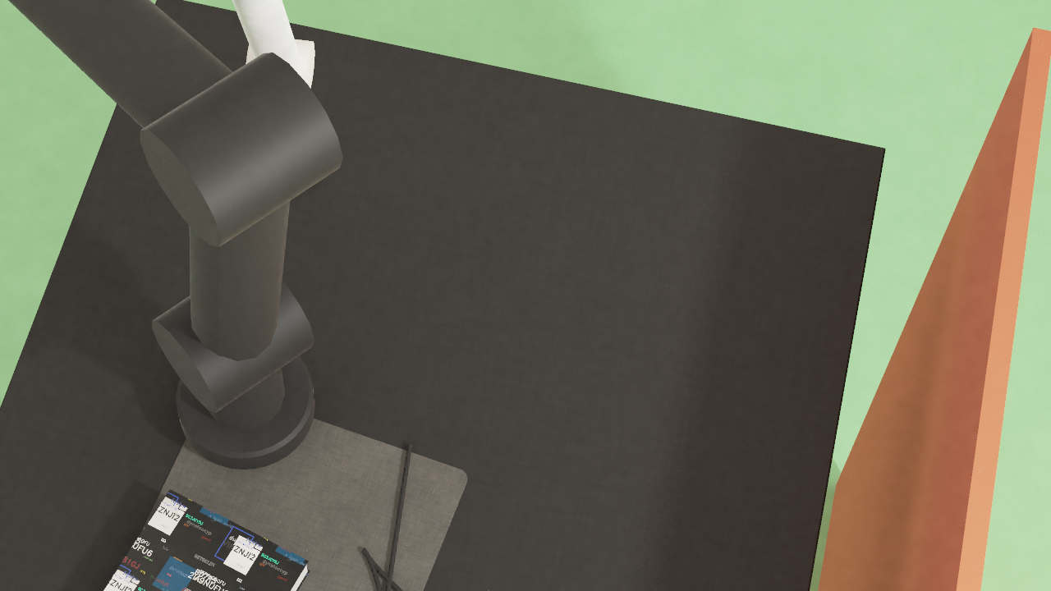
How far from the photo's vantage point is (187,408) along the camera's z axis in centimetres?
202.5

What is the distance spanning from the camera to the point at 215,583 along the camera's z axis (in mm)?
1951

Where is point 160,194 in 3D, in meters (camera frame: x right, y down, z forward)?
(-0.378, -0.104, 2.177)

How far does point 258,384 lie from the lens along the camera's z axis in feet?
6.374

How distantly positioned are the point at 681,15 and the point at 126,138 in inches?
55.13

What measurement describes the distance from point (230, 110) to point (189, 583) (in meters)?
0.613

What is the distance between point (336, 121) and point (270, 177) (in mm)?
731

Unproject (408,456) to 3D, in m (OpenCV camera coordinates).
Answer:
(-0.114, 0.157, 2.043)

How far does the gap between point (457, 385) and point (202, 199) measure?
643mm

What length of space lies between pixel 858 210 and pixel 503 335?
15.81 inches

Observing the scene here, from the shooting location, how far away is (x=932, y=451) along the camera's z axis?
2082 millimetres

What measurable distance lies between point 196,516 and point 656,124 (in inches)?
25.60

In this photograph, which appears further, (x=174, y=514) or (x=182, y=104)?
(x=174, y=514)

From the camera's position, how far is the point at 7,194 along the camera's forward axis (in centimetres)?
319.7

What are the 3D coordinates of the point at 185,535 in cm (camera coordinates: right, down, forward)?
(-31.9, 22.6, 197.2)

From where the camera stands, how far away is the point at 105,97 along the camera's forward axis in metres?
3.286

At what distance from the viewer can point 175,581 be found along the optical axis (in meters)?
1.951

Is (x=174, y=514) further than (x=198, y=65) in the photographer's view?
Yes

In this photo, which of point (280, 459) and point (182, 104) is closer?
point (182, 104)

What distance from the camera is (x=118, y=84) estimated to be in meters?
1.595

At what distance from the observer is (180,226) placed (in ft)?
7.087
